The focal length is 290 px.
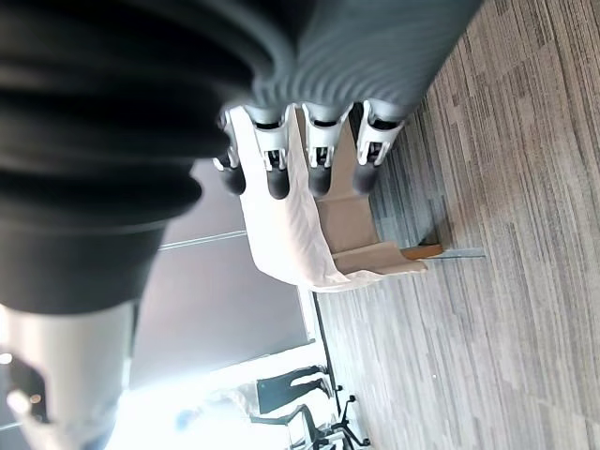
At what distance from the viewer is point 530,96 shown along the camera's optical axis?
67.3 cm

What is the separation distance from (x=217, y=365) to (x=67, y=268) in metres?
2.372

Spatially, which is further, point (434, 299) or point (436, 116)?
point (434, 299)

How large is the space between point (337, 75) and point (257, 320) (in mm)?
2277

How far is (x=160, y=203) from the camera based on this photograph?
0.065 meters

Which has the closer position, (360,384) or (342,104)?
(342,104)

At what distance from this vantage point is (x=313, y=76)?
0.081m

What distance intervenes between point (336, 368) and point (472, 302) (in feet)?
4.804

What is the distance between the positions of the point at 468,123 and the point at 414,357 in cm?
93.5

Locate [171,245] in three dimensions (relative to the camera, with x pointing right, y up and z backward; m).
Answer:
(-0.802, -0.043, -2.068)

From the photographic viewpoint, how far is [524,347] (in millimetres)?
803

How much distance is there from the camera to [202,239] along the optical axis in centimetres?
211.0

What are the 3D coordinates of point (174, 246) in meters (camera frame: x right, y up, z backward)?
(-0.779, -0.049, -2.074)

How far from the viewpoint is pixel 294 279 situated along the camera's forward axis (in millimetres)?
967

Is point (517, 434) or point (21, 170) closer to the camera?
point (21, 170)

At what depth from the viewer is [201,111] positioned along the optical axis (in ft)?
0.203

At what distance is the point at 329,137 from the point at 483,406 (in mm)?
1203

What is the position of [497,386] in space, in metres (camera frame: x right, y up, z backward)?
(0.649, -0.454, -0.907)

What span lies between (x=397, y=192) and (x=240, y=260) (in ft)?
4.387

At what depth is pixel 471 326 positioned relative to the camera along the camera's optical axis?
3.126 feet

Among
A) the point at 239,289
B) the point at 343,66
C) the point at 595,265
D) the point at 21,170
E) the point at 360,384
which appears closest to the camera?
the point at 21,170

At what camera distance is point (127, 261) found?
0.224ft

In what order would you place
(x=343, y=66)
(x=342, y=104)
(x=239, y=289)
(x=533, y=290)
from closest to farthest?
(x=343, y=66)
(x=342, y=104)
(x=533, y=290)
(x=239, y=289)
